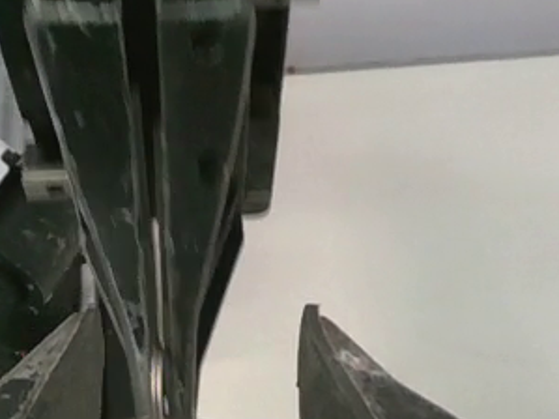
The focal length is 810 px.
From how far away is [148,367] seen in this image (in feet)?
0.667

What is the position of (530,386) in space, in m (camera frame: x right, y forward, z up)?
(0.170, 0.564, -0.121)

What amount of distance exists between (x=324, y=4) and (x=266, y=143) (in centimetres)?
58.1

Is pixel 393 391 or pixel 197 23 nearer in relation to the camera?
pixel 393 391

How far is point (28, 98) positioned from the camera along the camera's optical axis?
0.674 ft

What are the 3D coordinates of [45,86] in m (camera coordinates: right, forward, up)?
(-0.054, 0.182, 0.028)

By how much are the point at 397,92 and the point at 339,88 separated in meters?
0.052

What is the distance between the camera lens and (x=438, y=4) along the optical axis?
2.646ft

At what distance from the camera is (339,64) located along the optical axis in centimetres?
84.5

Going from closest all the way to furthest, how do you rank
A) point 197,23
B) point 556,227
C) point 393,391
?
point 393,391 < point 197,23 < point 556,227

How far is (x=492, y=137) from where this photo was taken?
0.715 metres

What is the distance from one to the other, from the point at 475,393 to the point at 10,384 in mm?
496

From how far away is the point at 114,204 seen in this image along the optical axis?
7.68 inches

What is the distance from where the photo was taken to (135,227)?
19.7 cm

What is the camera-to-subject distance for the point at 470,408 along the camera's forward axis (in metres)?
0.551

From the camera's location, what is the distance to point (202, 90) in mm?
185

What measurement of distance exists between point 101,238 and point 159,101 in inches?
1.44

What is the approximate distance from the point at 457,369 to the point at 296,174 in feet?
0.682

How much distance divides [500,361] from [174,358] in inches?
16.44

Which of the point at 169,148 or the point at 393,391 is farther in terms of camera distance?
the point at 169,148

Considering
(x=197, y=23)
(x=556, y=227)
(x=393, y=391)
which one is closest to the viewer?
(x=393, y=391)

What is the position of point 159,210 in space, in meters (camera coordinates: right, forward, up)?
(-0.030, 0.201, 0.000)
